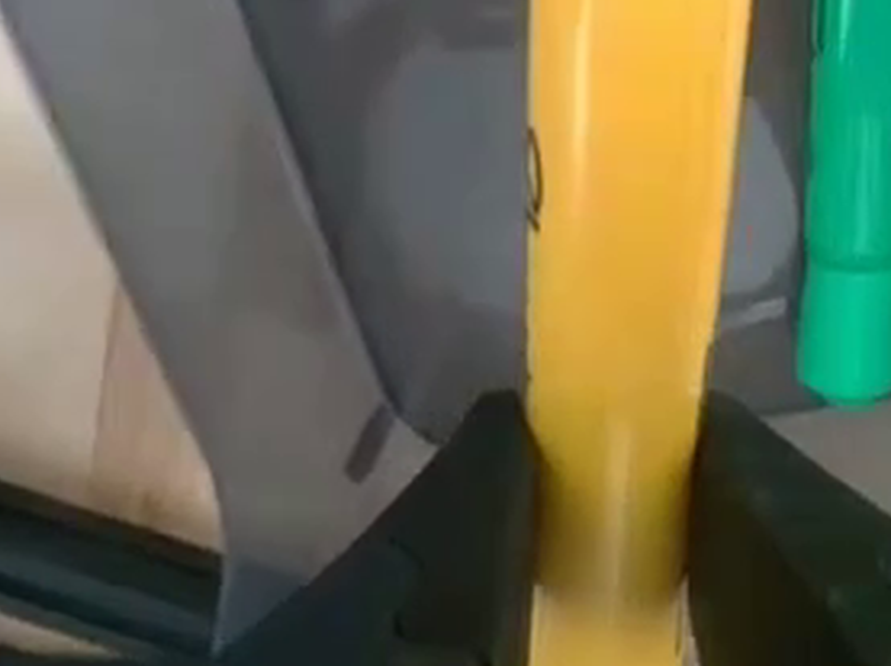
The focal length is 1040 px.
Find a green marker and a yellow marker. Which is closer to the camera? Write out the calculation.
Green marker: at (870, 65), depth ≈ 15.4 cm
Yellow marker: at (615, 194), depth ≈ 8.0 cm
Depths: 8.0 < 15.4
Closer to the camera: yellow marker
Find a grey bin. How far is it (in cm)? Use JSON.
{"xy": [291, 194], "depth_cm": 19.9}
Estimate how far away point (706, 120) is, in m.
0.08
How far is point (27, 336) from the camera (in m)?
0.23
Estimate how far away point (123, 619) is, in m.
0.23
